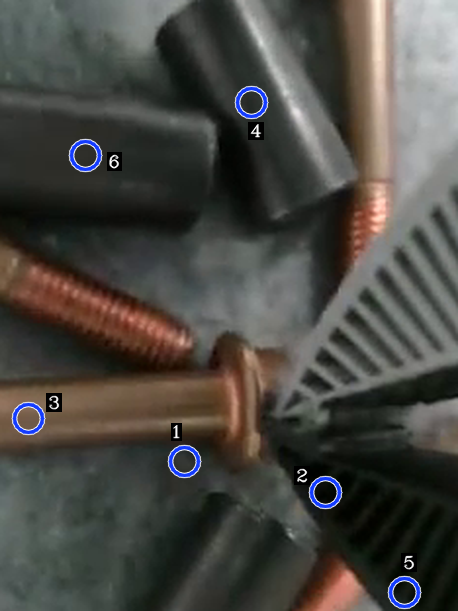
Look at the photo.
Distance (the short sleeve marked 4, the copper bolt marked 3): 2.2 inches
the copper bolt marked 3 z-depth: 4.6 inches
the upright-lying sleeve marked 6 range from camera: 4.7 inches
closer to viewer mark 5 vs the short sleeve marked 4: Mark 5
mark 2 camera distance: 4.5 inches
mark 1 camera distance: 5.2 inches
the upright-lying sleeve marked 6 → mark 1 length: 1.9 inches
